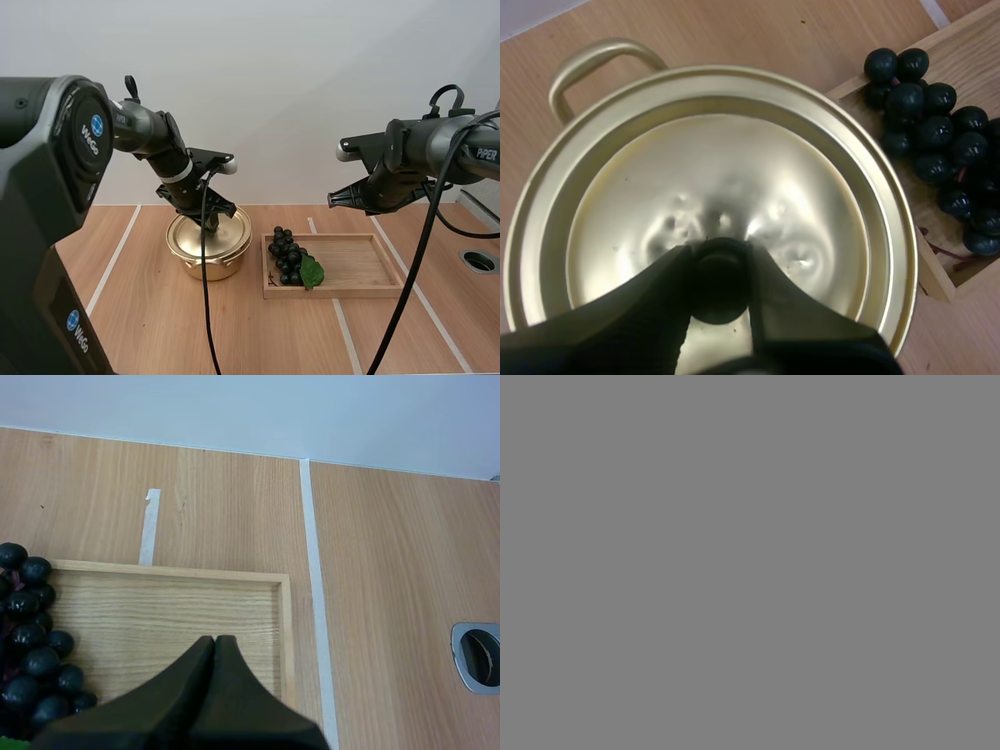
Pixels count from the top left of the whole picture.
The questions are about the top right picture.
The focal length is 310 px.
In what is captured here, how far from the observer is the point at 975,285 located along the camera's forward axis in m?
0.20

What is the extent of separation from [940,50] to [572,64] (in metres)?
0.24

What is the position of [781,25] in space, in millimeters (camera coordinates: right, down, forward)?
(19, -121, 227)

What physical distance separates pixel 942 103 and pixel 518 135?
10.85 inches

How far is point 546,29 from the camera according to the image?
211mm

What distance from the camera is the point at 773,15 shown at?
22.7 cm

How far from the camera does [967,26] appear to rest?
8.42 inches

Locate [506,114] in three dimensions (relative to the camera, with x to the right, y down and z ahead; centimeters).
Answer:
(-16.8, -4.9, 20.3)

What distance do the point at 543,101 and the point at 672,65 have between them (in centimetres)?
9.1

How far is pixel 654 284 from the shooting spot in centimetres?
8.8

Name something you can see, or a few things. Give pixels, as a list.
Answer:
- lid (734, 179)
- black knob (721, 284)

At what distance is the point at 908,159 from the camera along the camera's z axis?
0.21m

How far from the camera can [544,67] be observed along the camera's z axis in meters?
0.21

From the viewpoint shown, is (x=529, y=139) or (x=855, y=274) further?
(x=529, y=139)

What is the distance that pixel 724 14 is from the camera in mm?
224

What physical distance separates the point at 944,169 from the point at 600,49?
190 mm

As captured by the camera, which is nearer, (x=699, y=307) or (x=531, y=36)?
(x=699, y=307)

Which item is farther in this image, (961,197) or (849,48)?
(849,48)
